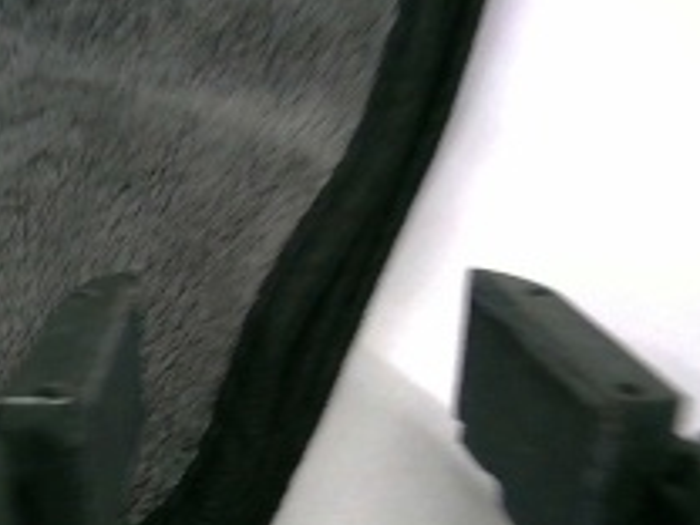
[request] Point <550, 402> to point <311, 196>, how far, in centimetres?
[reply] 6.6 centimetres
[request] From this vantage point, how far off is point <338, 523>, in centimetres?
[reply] 12.0 centimetres
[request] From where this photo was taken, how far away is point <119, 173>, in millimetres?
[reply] 132 millimetres
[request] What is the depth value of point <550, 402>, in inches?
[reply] 3.1 inches
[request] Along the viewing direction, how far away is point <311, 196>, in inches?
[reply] 5.2 inches
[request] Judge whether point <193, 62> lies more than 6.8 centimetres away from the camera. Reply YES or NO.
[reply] YES
